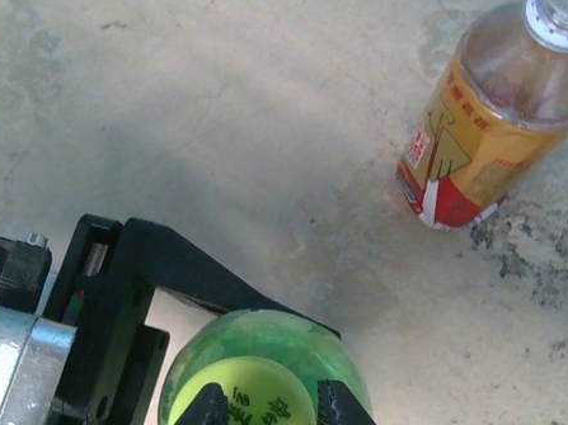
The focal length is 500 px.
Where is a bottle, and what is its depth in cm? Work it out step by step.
Location: (527, 74)
Edge pixels: (464, 35), (564, 138)
Size in the image = sqrt((564 - 464)**2 + (138 - 35)**2) = 144 px
Actual size ~ 6.1 cm
Distance = focal length * actual size / size in the image = 500 * 6.1 / 144 = 21.2 cm
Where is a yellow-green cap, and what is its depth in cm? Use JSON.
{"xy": [271, 412], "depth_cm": 9.8}
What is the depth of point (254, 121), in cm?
37.1
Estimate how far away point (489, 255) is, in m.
0.326
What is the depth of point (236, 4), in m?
0.403
